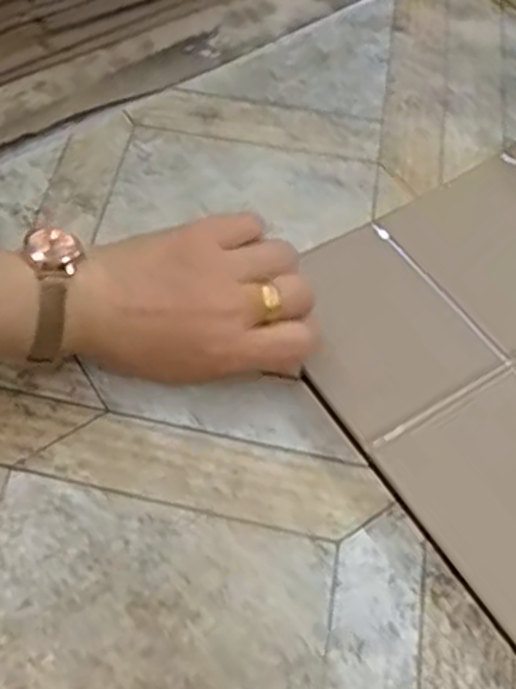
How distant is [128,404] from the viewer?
451 mm

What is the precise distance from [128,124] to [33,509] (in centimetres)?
26.0

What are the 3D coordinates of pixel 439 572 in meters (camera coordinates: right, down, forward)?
(0.081, 0.100, 0.423)

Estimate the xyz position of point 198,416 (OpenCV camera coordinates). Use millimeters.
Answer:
(-31, 35, 454)

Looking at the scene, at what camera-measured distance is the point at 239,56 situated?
0.60 metres

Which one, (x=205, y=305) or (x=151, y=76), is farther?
(x=151, y=76)

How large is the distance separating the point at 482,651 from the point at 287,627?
84mm

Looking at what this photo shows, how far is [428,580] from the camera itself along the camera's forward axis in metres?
0.42

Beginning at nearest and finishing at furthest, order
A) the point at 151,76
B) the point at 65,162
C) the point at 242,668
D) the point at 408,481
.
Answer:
the point at 242,668, the point at 408,481, the point at 65,162, the point at 151,76

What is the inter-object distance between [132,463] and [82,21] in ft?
1.09

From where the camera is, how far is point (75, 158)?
1.745ft

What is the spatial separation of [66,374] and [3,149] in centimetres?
17.2

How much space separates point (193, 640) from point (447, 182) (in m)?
0.31

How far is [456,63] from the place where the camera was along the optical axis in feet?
1.96

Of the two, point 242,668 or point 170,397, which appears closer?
point 242,668

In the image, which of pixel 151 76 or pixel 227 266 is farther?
pixel 151 76

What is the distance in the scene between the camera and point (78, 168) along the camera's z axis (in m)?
0.53

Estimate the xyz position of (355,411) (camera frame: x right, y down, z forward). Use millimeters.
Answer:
(47, 31, 444)

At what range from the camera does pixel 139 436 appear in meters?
0.44

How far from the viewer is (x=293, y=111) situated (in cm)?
57.1

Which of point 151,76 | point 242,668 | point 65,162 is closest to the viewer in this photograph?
point 242,668

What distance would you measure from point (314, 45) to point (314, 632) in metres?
0.40

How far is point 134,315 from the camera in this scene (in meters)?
0.41
